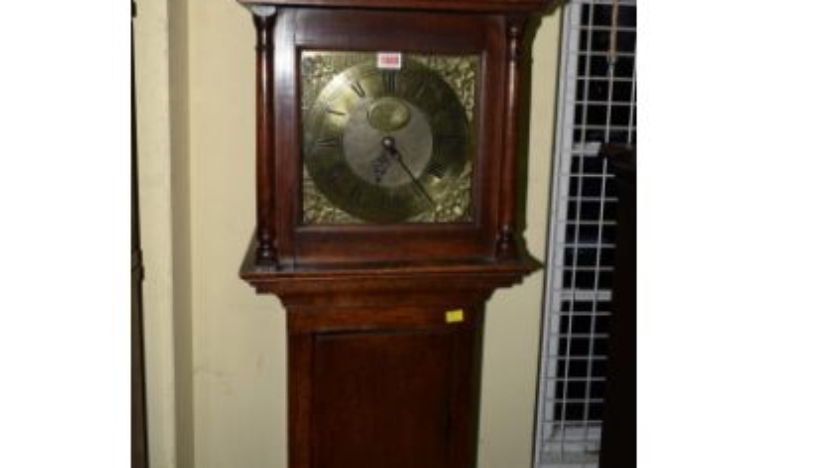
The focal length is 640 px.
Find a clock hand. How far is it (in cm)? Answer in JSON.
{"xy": [401, 161], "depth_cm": 95.6}
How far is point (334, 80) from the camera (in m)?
0.932
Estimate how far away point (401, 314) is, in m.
0.984
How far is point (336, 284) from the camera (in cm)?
94.0
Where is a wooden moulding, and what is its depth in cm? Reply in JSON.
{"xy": [383, 280], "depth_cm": 94.8}
